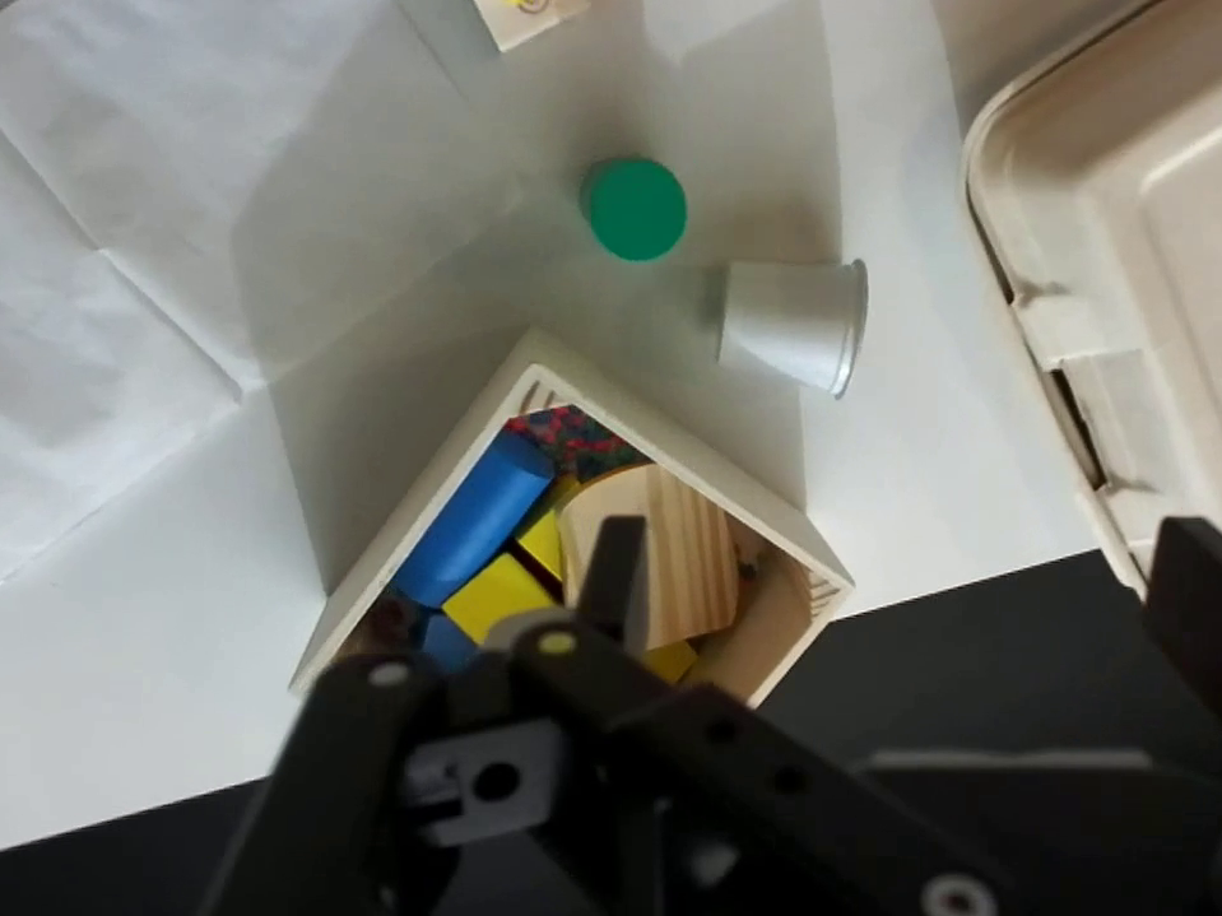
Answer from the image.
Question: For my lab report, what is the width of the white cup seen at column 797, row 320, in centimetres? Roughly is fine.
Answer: 5 cm or so.

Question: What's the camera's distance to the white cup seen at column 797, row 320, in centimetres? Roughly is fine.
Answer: 31 cm or so.

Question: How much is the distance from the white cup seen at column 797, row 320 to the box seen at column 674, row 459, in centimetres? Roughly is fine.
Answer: Estimated: 6 cm.

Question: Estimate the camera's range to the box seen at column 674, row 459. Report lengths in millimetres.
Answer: It's about 290 mm away.

